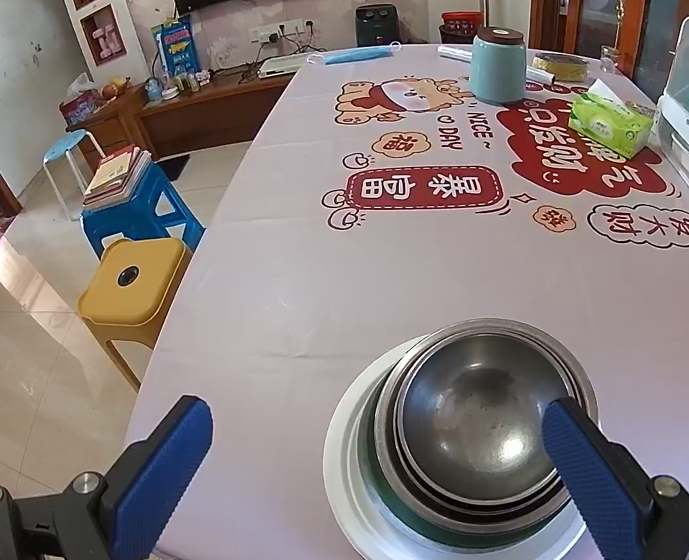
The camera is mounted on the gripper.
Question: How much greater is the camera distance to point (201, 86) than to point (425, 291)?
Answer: 1667 mm

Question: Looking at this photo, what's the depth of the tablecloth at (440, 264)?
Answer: 424 mm

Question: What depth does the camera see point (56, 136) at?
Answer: 2735 mm

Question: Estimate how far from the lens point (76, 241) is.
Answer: 2019 mm

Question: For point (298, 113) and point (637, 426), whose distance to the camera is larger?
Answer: point (298, 113)

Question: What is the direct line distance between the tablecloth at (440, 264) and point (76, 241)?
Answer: 2389 mm

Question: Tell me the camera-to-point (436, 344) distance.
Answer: 249 mm

